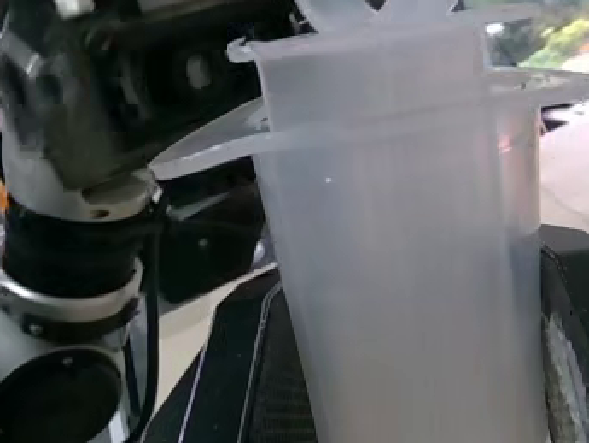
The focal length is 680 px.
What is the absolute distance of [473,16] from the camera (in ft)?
0.227

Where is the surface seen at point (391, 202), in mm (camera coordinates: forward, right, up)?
(73, 11, 2)

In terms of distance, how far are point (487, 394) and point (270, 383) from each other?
0.090ft

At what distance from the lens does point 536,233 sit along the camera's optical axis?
81mm

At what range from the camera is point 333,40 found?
7.0cm

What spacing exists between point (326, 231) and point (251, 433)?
0.079 feet

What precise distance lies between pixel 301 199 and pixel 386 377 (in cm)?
2.3

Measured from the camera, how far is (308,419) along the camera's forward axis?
0.085 metres

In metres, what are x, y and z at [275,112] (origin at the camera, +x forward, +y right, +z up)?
(0.074, -0.002, 0.012)

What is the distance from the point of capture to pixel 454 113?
0.070 meters

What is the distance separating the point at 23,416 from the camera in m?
0.314

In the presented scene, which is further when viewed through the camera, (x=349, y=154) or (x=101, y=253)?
(x=101, y=253)

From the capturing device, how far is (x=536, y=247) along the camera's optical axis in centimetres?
8.1

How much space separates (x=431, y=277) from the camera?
0.075 meters

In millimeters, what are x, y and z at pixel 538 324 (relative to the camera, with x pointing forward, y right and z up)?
(81, 30, -13)

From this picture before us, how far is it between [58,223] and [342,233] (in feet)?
0.728

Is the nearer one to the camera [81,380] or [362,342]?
[362,342]

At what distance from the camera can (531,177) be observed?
0.078 m

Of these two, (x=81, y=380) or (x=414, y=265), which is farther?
(x=81, y=380)

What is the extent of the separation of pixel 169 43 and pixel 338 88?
0.285 ft
